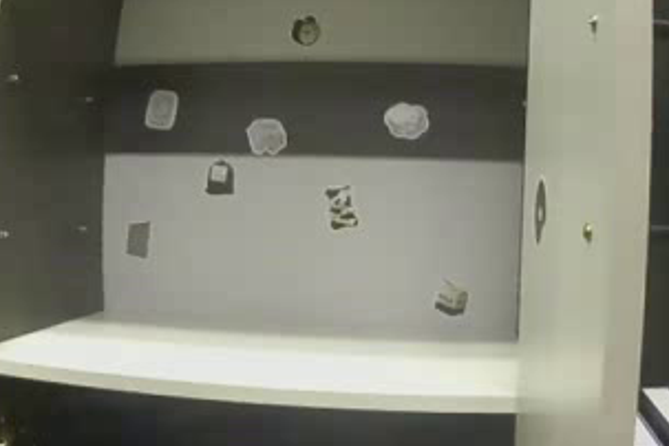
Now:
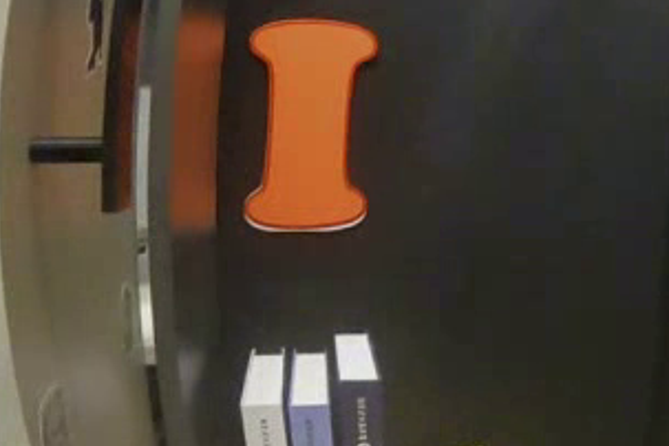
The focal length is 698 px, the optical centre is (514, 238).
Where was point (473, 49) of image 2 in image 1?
out of view
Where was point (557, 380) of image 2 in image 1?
out of view
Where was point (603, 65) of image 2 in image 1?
out of view
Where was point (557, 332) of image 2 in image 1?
out of view
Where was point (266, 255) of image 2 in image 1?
hidden
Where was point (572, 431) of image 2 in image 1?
out of view
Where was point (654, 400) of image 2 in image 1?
out of view
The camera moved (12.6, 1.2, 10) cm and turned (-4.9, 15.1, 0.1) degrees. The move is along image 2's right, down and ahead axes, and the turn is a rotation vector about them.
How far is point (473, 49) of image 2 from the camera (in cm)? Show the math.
In image 1: out of view, so can't triangulate
Depth by eye ≈ 92.2 cm
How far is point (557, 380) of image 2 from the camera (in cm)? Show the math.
In image 1: out of view, so can't triangulate
Depth by eye ≈ 101.3 cm
